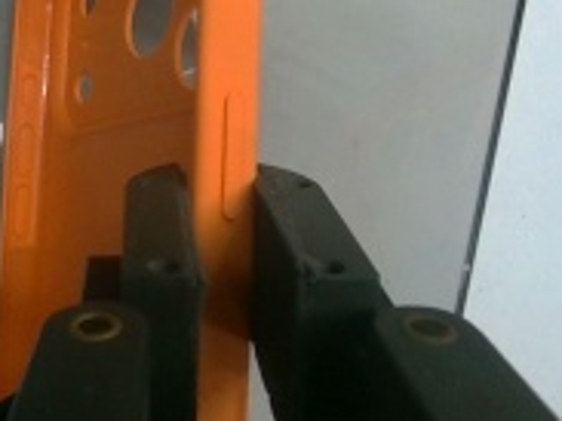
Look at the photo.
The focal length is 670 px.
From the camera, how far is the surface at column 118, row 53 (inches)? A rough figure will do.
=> Estimated at 6 in.
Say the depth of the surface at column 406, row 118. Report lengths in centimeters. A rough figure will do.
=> I'd say 22 cm.
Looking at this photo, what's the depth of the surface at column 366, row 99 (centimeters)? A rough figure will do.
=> About 21 cm from the camera.
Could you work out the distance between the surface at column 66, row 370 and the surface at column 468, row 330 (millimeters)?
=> The distance is about 41 mm.
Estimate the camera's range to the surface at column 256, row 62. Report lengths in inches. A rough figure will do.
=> 4 in from the camera.
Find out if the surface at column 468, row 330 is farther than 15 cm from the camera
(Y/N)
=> N
